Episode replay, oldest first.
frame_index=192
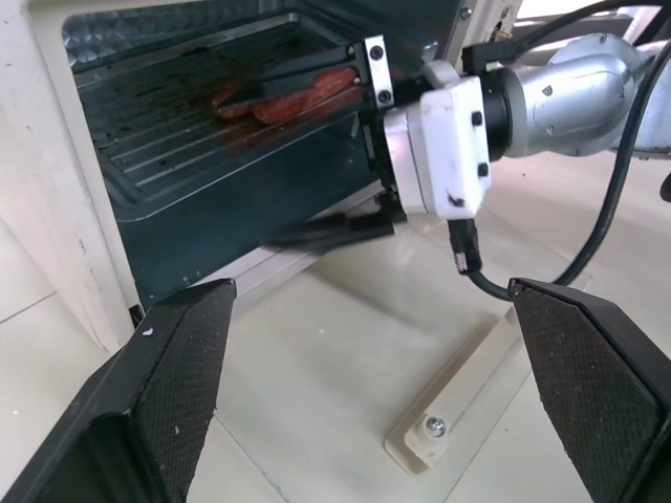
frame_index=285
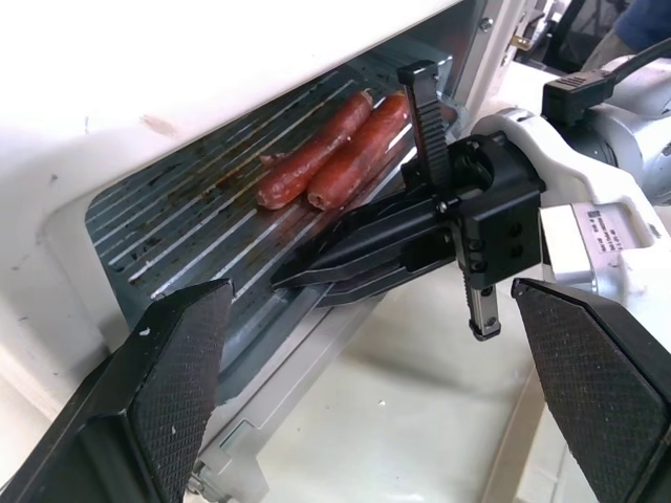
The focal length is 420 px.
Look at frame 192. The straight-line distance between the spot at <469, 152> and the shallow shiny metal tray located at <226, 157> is 15.2 centimetres.
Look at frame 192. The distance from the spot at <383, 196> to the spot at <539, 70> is 10.0 centimetres.
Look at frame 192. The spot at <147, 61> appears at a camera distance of 33.6 centimetres.
